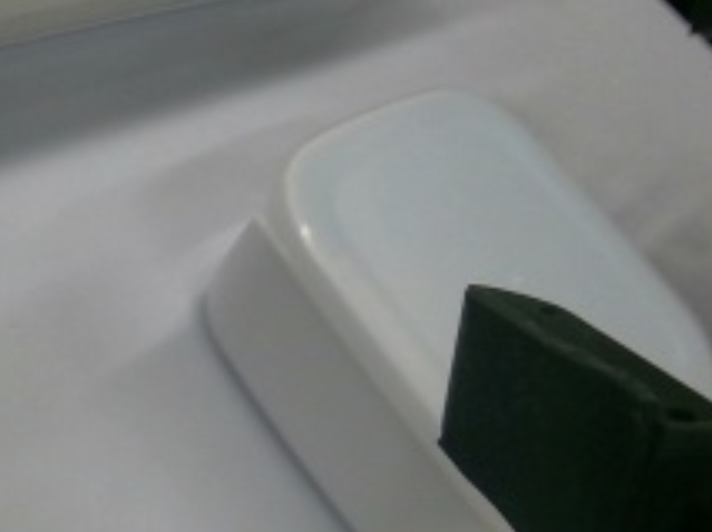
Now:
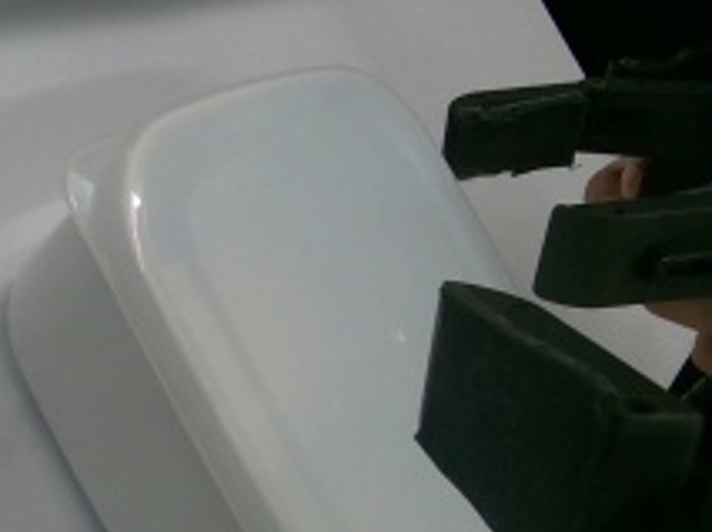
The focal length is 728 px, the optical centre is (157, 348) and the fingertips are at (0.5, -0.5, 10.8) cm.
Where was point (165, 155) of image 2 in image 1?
[313, 172]
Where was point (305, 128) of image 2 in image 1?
[420, 141]
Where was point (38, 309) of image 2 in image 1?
[233, 300]
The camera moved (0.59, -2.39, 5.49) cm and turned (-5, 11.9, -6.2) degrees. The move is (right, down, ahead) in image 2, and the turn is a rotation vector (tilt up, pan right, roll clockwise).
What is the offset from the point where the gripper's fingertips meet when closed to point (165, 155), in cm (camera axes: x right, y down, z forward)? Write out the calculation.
Match in image 1: (313, 172)
Lens distortion: small
Corrected for the turn = (313, 172) rotated by (5, -11.9, 6.2) degrees = (183, 118)
Disparity in y = 118 - 155 = -37 px
Pixels from centre = 118 - 348 = -230 px
Depth = (focal length * move down - pixels from centre * move ahead) / disparity = (728 * (-2.39) - (-230) * 5.49) / (-37) = (-1739.92 - (-1262.7)) / (-37) = -477.22 / (-37) = 12.9 cm
Right of the camera = (x - centre x) * depth / focal length = (165 - 157) * 12.9 / 728 = 0.1 cm
Down from the camera = (y - centre y) * depth / focal length = (155 - 348) * 12.9 / 728 = -3.4 cm
From the fingertips = (right, down, depth) - fingertips = (0.1, -3.4, 12.9) - (0.5, -0.5, 10.8) = (-0.4, -2.9, 2.1) cm
Is that point where the fingertips would close? no
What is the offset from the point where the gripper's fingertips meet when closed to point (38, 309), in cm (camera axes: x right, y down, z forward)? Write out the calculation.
Match in image 1: (233, 300)
Lens distortion: small
Corrected for the turn = (233, 300) rotated by (5, -11.9, 6.2) degrees = (90, 236)
Disparity in y = 236 - 309 = -73 px
Pixels from centre = 236 - 348 = -112 px
Depth = (focal length * move down - pixels from centre * move ahead) / disparity = (728 * (-2.39) - (-112) * 5.49) / (-73) = (-1739.92 - (-614.88)) / (-73) = -1125.04 / (-73) = 15.4 cm
Right of the camera = (x - centre x) * depth / focal length = (38 - 157) * 15.4 / 728 = -2.5 cm
Down from the camera = (y - centre y) * depth / focal length = (309 - 348) * 15.4 / 728 = -0.8 cm
From the fingertips = (right, down, depth) - fingertips = (-2.5, -0.8, 15.4) - (0.5, -0.5, 10.8) = (-3.0, -0.3, 4.6) cm
Is that point where the fingertips would close? no
